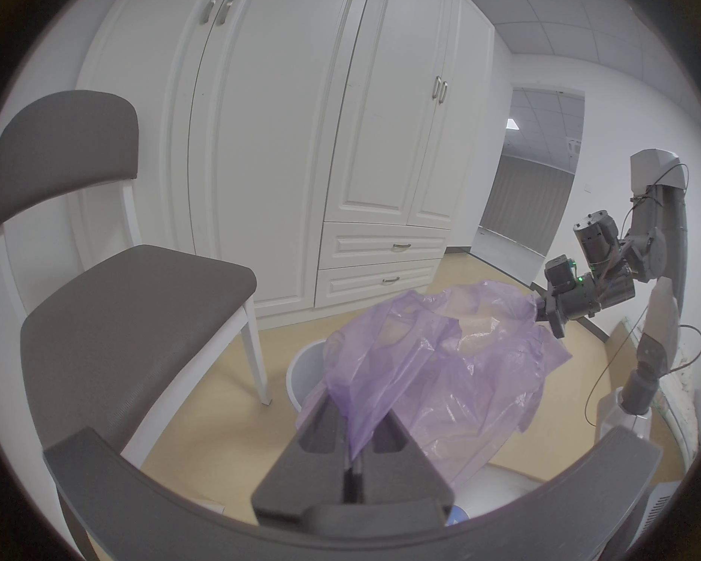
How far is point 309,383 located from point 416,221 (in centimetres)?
78.6

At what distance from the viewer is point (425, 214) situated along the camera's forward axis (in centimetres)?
85.9

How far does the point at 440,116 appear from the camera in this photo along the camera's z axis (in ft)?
1.985

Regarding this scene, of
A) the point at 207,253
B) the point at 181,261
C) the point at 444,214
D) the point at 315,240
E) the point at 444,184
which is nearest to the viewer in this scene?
the point at 181,261

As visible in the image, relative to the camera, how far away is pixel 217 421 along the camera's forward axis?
403mm

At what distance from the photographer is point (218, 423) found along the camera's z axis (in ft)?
1.310

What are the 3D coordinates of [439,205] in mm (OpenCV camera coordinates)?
(441, -372, 876)

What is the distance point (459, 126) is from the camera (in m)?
0.671

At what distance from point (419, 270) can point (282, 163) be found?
872mm

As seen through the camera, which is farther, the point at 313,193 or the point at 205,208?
the point at 313,193

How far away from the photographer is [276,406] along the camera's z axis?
1.620ft

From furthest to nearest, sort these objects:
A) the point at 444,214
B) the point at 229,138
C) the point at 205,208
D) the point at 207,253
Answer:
1. the point at 444,214
2. the point at 207,253
3. the point at 205,208
4. the point at 229,138

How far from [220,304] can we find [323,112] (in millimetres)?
557

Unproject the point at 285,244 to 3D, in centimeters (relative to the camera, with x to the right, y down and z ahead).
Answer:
(-20.9, -11.7, 60.4)

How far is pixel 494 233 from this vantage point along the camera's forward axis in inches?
197.44

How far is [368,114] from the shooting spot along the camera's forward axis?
0.494 meters

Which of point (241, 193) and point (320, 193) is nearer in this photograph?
point (241, 193)

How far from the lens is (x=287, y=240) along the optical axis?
0.601m

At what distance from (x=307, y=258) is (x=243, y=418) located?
0.545m

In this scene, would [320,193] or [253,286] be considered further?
[320,193]

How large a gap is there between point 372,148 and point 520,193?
6797mm

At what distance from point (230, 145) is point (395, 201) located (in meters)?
0.597

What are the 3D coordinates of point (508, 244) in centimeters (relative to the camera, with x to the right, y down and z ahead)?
(451.4, -103.5, 455.1)
